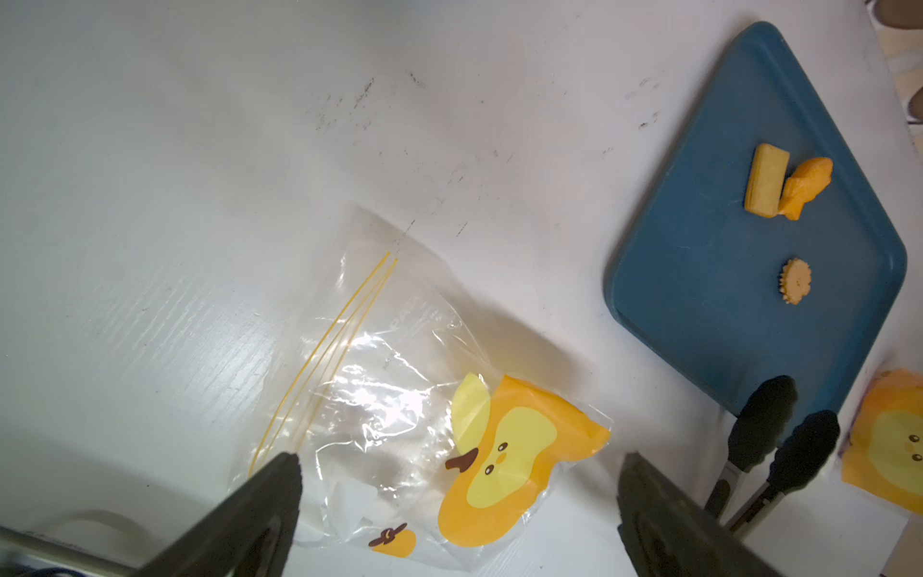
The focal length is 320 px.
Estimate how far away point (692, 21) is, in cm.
25.6
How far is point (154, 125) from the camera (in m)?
0.16
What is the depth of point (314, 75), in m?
0.18
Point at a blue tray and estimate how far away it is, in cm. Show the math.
Location: (699, 310)
Endpoints: (697, 386), (836, 127)
Span in pixels = sqrt((836 - 697)**2 + (386 - 127)**2) = 294 px
Actual span ~ 27.6 cm
Distance from the camera = focal length * actual span / span in pixels = 320 * 27.6 / 294 = 30.0 cm
